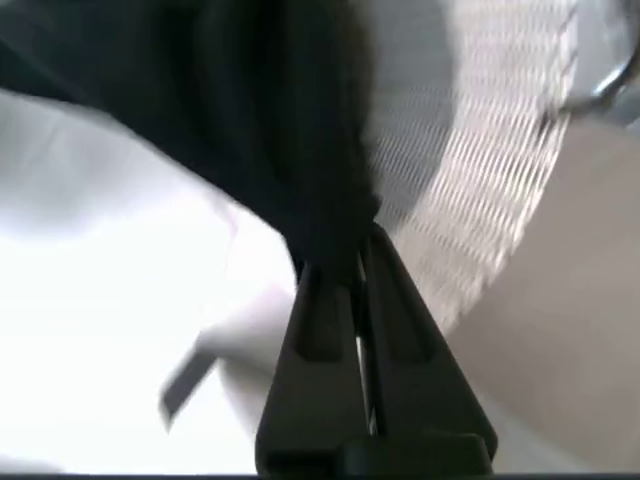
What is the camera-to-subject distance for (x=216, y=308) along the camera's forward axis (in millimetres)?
869

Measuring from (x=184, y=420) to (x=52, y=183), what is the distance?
47.4cm

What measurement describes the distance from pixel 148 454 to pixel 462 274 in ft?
2.601

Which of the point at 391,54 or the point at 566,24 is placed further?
the point at 391,54

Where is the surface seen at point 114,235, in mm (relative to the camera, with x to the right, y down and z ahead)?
(-339, -8, 696)

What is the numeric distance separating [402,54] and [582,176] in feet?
2.669

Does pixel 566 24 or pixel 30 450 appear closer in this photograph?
pixel 566 24

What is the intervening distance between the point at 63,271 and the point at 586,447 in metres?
1.090

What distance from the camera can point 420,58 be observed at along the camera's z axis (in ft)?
1.796

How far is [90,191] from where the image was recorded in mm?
650

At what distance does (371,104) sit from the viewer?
2.199 feet

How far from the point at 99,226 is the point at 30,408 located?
1.163 feet

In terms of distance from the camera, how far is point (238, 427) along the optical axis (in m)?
0.709

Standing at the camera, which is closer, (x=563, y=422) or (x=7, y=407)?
(x=7, y=407)

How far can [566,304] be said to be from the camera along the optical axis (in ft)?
3.475

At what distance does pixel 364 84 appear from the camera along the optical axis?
671mm

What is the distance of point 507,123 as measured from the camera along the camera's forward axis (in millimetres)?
482

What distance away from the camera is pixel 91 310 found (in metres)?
0.721

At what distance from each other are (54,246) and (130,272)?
12.7cm

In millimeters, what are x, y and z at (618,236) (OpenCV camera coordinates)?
(718, -8, 1044)

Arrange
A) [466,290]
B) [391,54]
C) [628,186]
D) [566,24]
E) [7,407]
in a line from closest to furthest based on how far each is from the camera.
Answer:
[566,24] < [466,290] < [391,54] < [7,407] < [628,186]

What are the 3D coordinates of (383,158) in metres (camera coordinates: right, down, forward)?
(0.093, -0.122, 0.644)

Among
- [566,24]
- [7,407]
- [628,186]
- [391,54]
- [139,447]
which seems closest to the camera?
[566,24]
